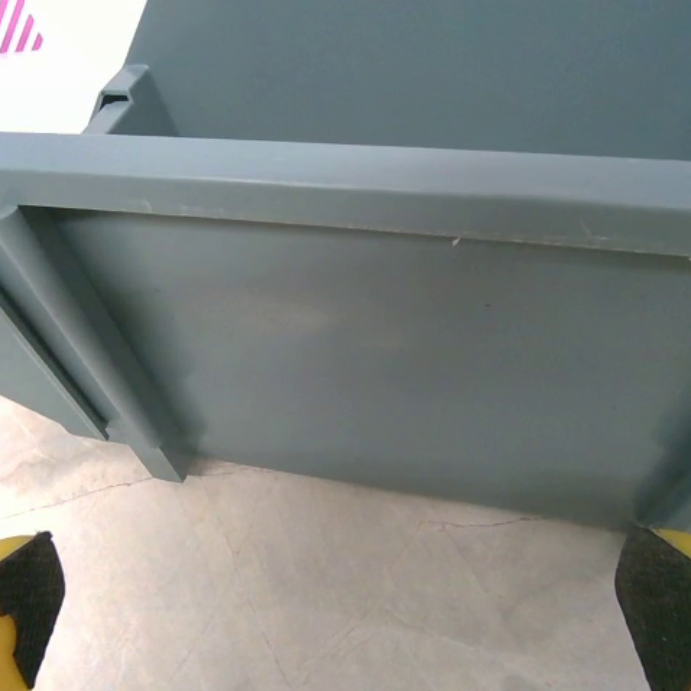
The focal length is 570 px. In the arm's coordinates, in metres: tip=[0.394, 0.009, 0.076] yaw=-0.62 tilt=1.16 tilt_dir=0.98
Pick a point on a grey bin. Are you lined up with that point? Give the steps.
Grey bin: pixel (460, 249)
Where the gripper would land, going straight down: (359, 655)
Gap right in the image ≈ 0.021 m
Gap up in the image ≈ 0.031 m
Image right, in the arm's axes = (cos(yaw), sin(yaw)) = (cos(-0.62), sin(-0.62)) = (0.814, -0.581)
Image up, in the arm's axes = (-sin(yaw), cos(yaw)) = (0.581, 0.814)
Move = gap right * image right + gap up * image up = 0.021 * (0.814, -0.581) + 0.031 * (0.581, 0.814) = (0.035, 0.013) m
Goal = tip + move = (0.394, 0.009) + (0.035, 0.013) = (0.429, 0.022) m
Distance to move = sqrt(0.035^2 + 0.013^2) = 0.037 m
Lined up (within 0.02 m)? 0.037 >= 0.02, so no
